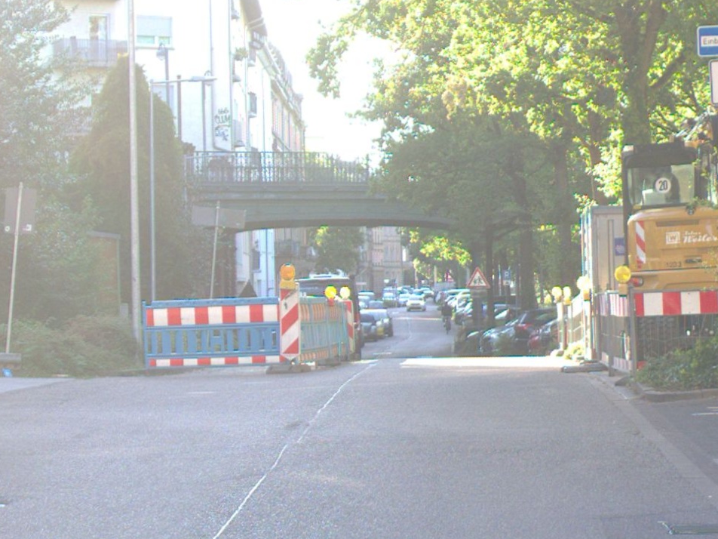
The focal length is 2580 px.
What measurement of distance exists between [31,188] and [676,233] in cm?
1632

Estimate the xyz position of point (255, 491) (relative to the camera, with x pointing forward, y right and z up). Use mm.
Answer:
(16681, -668, -1416)

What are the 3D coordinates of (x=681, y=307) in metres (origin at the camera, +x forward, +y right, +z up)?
(27.72, 3.47, -0.40)

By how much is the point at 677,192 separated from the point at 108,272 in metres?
22.9

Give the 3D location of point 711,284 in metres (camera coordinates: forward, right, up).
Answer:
(30.91, 4.24, -0.18)

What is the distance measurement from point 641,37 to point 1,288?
44.9 feet

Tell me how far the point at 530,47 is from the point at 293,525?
32.2m

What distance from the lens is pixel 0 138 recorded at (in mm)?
44587

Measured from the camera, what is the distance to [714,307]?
27668 millimetres

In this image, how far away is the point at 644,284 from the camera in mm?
31371

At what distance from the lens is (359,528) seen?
14468 mm

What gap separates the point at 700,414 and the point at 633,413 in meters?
0.71

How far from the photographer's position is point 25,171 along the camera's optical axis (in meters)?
44.7

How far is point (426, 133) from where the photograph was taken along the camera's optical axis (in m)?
78.6

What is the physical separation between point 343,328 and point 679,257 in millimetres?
10418

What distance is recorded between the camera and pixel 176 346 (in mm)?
41895

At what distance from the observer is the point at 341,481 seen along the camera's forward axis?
1727 centimetres

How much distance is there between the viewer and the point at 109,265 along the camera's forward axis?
53.7m
